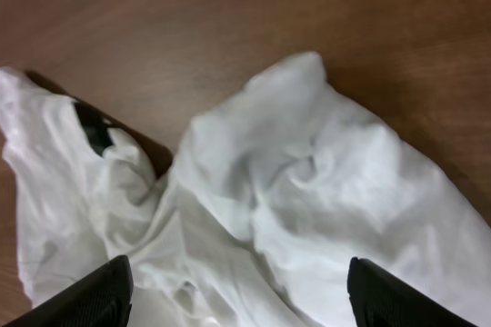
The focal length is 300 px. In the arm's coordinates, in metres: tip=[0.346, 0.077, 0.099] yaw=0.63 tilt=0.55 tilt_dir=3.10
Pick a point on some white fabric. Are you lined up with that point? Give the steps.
White fabric: at (296, 191)
Spot straight below the gripper: (313, 208)
Offset right in the picture: about -0.011 m
Offset up in the picture: about 0.009 m
Picture right, in the arm's axes = (cos(yaw), sin(yaw)) = (cos(0.63), sin(0.63)) = (0.808, 0.589)
Picture up, in the arm's axes = (-sin(yaw), cos(yaw)) = (-0.589, 0.808)
Move = offset right * picture right + offset up * picture up = -0.011 * (0.808, 0.589) + 0.009 * (-0.589, 0.808) = (-0.014, 0.001) m
Target = tip + move = (0.346, 0.077) + (-0.014, 0.001) = (0.332, 0.078) m
Distance to move = sqrt((-0.014)^2 + 0.001^2) = 0.014 m
Lined up (within 0.02 m)? 0.014 < 0.02, so yes
